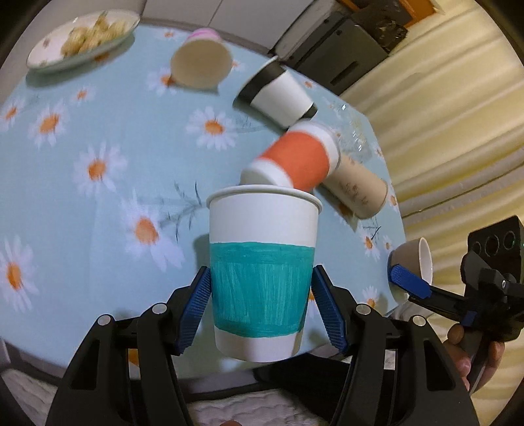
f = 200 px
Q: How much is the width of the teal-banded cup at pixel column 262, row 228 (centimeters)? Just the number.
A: 5.5
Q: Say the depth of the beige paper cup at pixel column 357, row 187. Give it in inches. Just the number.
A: 9.3
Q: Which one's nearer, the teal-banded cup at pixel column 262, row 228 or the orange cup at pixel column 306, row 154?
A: teal-banded cup
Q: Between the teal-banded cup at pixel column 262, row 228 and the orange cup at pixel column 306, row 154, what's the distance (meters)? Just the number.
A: 0.108
